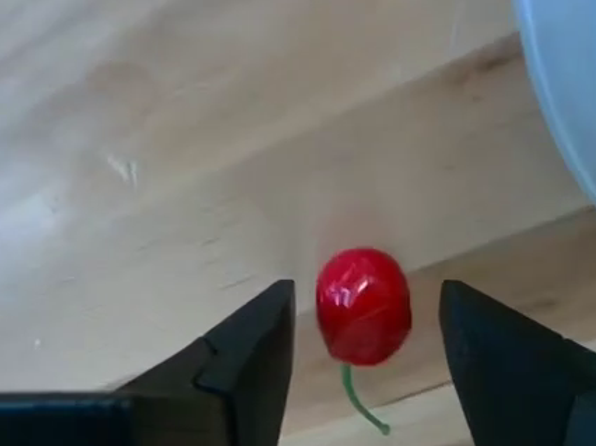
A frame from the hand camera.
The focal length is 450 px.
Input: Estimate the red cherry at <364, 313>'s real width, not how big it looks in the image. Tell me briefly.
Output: It measures about 2.0 cm.
